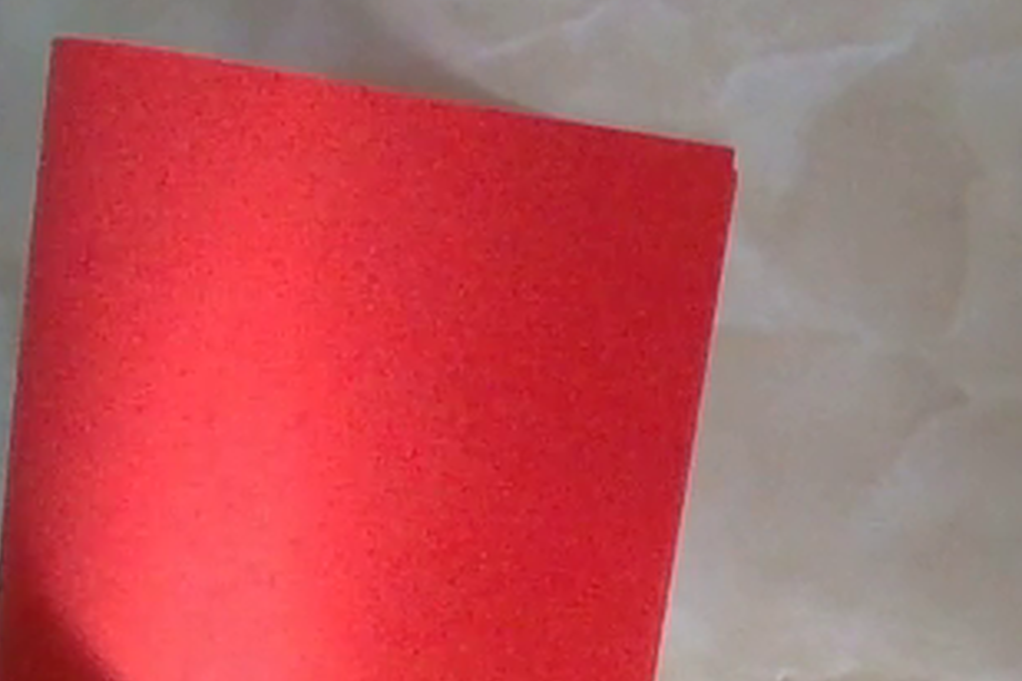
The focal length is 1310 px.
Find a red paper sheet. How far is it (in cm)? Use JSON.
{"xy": [355, 395], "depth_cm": 14.7}
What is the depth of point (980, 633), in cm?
12.9
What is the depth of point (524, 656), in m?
0.153
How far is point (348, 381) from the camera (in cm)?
14.7
